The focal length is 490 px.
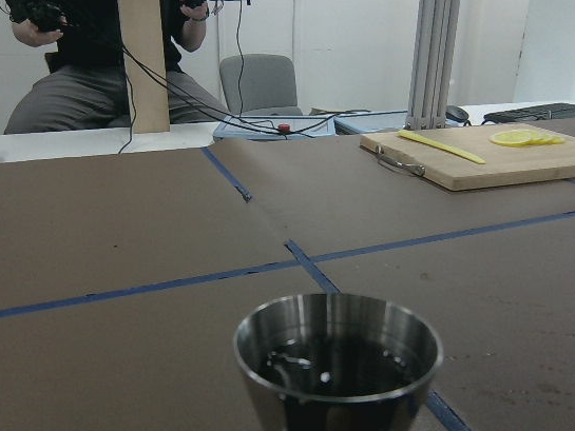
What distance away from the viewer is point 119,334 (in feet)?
1.028

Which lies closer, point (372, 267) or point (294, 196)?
point (372, 267)

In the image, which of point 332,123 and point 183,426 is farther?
point 332,123

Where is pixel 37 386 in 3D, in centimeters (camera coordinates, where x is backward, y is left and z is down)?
(-27.0, 13.7, 9.4)

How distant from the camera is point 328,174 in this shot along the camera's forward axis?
634 mm

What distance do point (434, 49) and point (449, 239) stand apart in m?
0.447

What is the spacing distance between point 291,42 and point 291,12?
0.157 m

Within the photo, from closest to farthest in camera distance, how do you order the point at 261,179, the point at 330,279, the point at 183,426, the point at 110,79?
the point at 183,426
the point at 330,279
the point at 261,179
the point at 110,79

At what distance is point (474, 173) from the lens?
0.583 m

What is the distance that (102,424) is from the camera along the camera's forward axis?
246 mm

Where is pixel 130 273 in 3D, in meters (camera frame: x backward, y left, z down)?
(-0.388, 0.124, 0.046)

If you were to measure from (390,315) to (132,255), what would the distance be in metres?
0.262

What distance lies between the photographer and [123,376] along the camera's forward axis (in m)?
0.277

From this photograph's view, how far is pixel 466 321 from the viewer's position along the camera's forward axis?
329 millimetres

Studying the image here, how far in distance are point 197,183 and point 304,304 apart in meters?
0.387

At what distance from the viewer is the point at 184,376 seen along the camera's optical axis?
27.7cm

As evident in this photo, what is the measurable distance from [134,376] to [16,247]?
22.4 centimetres

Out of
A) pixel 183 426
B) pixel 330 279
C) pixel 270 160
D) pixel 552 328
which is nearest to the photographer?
pixel 183 426

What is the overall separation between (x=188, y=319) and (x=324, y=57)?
2.695 metres

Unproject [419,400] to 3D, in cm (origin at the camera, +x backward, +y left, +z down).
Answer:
(-18.9, -5.1, 7.2)

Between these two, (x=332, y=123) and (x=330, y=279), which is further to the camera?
(x=332, y=123)

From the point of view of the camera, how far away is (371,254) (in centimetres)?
42.0

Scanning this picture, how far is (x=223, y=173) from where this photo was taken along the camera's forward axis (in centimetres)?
63.5
